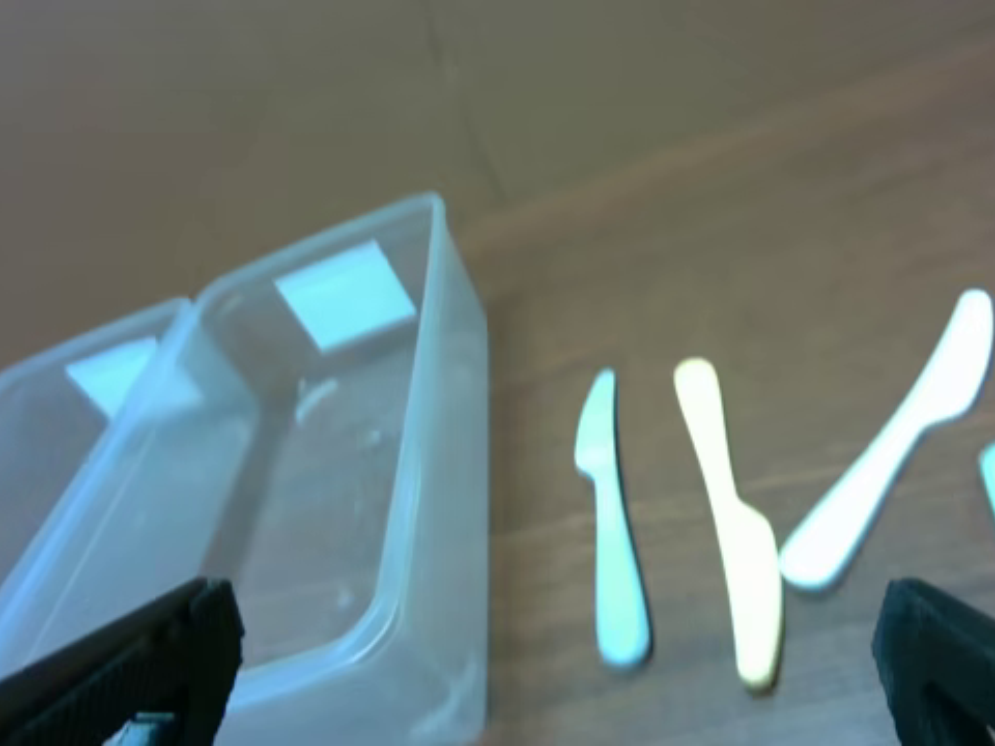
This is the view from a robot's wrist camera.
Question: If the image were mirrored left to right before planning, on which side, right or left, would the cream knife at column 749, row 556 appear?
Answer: left

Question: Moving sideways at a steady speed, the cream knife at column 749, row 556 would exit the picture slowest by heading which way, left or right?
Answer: left

